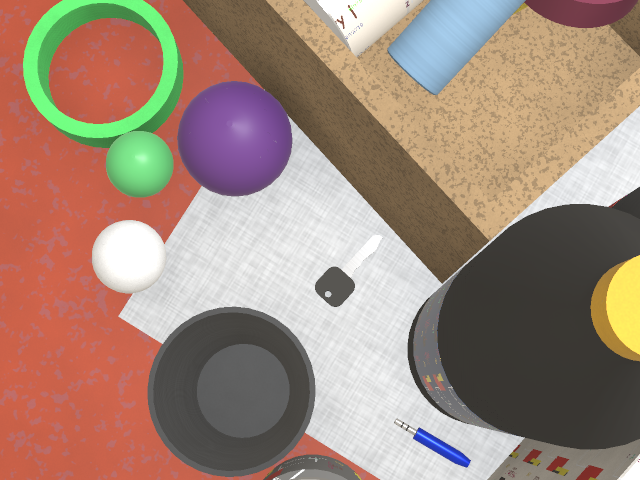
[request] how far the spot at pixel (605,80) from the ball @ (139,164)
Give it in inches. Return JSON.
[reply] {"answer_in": 11.4}
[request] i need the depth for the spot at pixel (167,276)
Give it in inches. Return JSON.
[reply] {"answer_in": 23.0}
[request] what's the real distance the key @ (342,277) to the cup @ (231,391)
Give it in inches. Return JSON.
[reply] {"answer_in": 3.7}
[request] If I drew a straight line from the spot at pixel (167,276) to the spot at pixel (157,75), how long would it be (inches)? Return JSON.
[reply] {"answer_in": 5.0}
